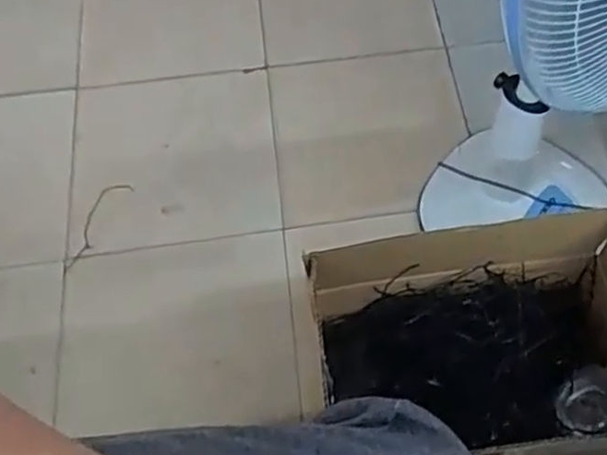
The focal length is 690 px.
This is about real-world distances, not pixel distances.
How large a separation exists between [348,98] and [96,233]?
0.57 metres

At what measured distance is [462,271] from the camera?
3.347 ft

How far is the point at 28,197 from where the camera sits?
1.45m

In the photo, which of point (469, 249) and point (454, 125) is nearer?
point (469, 249)

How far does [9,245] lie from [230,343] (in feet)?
1.55

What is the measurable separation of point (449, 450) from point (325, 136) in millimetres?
1057

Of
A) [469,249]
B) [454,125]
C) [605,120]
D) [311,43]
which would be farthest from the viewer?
[311,43]

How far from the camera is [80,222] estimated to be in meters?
1.41

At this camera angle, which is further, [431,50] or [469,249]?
[431,50]

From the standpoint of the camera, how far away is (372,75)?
1515 millimetres

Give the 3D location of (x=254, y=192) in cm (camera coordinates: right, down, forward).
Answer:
(-9.4, -7.2, 142.2)

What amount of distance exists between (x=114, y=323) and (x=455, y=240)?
0.69 metres

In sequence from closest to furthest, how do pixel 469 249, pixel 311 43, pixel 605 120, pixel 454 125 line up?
pixel 469 249
pixel 605 120
pixel 454 125
pixel 311 43

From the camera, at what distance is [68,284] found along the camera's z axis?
54.00 inches

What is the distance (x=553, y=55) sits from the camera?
0.66m

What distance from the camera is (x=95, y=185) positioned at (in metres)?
1.46

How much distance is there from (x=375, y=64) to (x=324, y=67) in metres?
0.12

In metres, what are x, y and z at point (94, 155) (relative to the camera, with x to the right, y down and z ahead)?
(-0.430, -0.154, 1.528)

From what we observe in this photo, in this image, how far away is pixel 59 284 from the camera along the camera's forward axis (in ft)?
4.51

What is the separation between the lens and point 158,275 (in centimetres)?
136.8

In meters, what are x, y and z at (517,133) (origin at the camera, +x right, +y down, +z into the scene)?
(0.353, -0.156, 1.098)

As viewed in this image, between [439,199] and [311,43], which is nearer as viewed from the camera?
[439,199]

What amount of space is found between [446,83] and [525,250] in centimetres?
58.3
